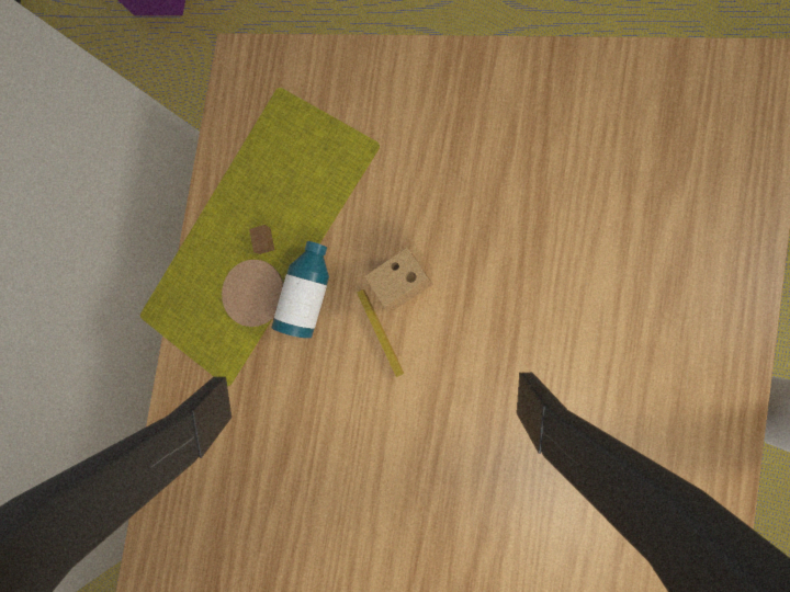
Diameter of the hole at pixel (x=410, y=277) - 14mm
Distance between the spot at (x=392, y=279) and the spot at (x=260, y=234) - 235mm
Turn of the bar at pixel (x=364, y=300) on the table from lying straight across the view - 64°
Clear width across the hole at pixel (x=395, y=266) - 10mm
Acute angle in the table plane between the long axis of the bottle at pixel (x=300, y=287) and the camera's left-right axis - 74°
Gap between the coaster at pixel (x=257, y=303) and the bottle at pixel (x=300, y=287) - 19mm
